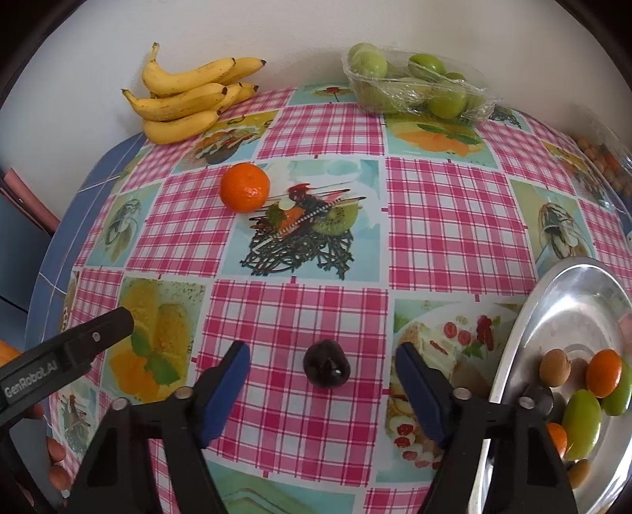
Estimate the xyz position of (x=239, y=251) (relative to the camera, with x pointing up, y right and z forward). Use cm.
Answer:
(2.1, -6.1, 17.6)

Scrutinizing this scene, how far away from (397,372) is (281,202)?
151 millimetres

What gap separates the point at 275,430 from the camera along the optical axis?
4.82 inches

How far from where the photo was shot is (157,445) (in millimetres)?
121

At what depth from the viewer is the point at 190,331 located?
15.5 centimetres

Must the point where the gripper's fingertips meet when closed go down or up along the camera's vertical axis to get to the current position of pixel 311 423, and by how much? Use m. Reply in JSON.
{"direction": "down", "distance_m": 0.047}

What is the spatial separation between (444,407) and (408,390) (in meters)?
0.026

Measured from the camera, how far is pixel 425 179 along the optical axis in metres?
0.177

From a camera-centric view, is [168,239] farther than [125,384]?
Yes

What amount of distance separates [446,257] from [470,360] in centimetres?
7.0

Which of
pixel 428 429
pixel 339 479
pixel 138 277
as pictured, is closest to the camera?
pixel 428 429

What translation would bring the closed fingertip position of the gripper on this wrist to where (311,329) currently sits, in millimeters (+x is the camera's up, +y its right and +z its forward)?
(6, -6, 16)

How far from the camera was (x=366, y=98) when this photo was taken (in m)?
0.206

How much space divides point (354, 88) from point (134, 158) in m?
0.381

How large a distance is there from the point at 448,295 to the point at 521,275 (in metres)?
0.069

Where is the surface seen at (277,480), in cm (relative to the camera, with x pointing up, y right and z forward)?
(-12.2, -2.6, 10.8)

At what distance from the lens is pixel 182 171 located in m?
0.234

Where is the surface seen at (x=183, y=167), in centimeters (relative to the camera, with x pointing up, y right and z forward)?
(13.4, -16.5, 23.8)

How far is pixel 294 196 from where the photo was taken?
0.189m

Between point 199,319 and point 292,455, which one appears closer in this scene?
point 292,455

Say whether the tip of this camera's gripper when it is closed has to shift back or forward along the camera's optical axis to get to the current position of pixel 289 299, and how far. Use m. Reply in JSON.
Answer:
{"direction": "forward", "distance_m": 0.025}

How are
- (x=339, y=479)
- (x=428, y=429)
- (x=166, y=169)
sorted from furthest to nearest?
(x=166, y=169) → (x=339, y=479) → (x=428, y=429)

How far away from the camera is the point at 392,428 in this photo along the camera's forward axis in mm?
114

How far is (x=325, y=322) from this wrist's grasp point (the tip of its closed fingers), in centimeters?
1.9

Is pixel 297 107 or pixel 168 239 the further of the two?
pixel 297 107

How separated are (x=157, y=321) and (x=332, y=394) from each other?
0.147m

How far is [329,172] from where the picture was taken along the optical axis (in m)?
0.193
